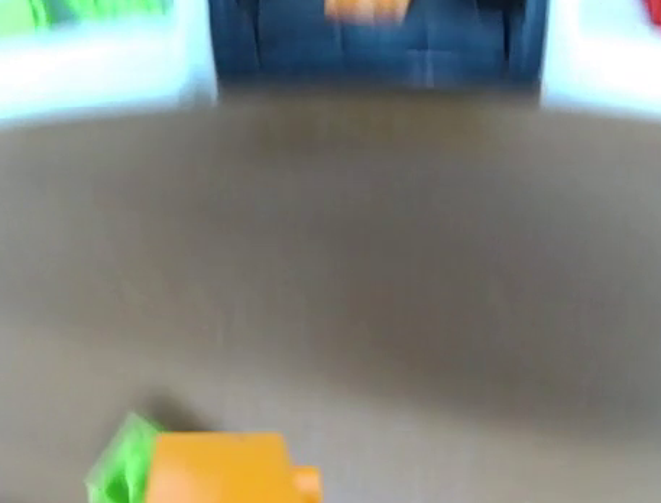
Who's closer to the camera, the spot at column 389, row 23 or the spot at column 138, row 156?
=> The spot at column 389, row 23
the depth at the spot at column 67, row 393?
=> About 0.214 m
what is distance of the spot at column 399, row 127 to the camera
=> About 0.238 m
